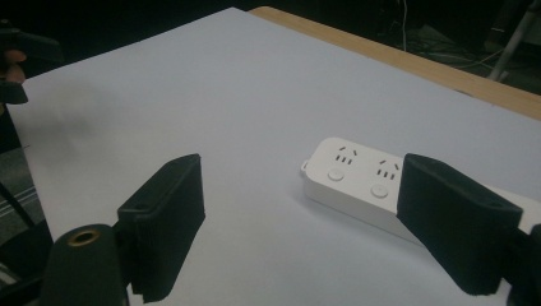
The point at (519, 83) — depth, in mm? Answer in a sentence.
The depth is 1418 mm.

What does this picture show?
A gripper's two black jaws are held apart above a white-covered table, with a white power strip lying on the right side, partly hidden behind one jaw.

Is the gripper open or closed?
The gripper is open, with a wide gap between its two black jaws.

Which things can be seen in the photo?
In view are two black gripper jaws, a white power strip, a table with a white surface and a wooden edge, some cables in the dark background, and part of a hand with a black object at the left edge.

